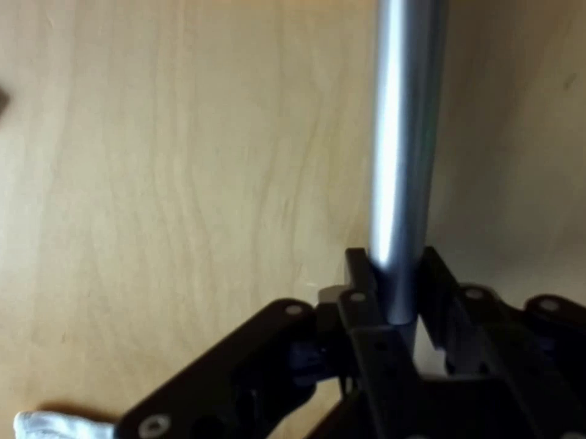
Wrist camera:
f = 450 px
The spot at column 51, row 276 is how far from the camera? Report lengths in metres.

0.194 m

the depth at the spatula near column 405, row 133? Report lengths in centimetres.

13.4 cm

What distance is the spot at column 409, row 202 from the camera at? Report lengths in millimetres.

141 mm

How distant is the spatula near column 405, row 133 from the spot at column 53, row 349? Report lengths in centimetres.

18.1 cm

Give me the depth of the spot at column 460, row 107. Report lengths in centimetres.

15.7 cm

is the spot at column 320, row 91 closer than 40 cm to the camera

yep

